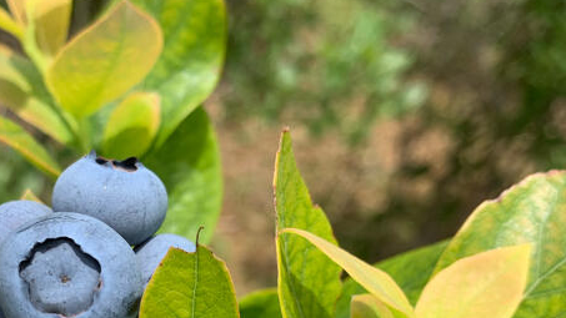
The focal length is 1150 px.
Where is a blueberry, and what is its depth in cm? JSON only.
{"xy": [69, 283], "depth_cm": 13.8}
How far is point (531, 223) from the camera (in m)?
0.155
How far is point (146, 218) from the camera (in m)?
0.153
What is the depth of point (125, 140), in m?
0.182
